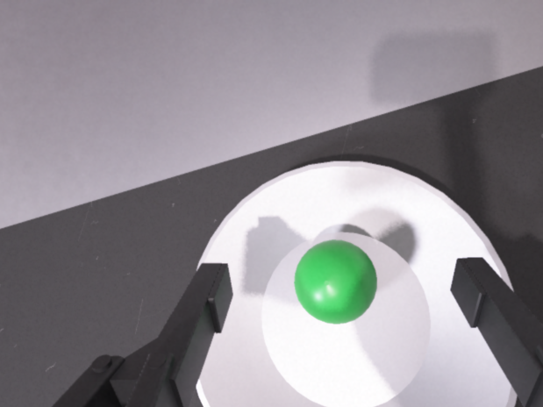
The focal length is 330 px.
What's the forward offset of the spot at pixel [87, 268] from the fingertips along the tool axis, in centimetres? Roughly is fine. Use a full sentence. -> Along the gripper's pointing direction, the spot at pixel [87, 268] lies ahead of the fingertips by 9 cm.
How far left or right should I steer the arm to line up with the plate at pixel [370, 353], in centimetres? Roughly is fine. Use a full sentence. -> The lateral shift required before the jaws line up with the plate at pixel [370, 353] is 2 cm right.
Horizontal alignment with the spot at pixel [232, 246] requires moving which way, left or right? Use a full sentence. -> Relative to my fingers, the spot at pixel [232, 246] is on my left.
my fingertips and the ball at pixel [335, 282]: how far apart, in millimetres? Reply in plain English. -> Straight-line range from the fingertips to the ball at pixel [335, 282]: 13 mm.
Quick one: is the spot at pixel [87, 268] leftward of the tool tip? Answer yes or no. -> yes
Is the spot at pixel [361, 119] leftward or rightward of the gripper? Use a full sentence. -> From the hand's current position, the spot at pixel [361, 119] is to the right.
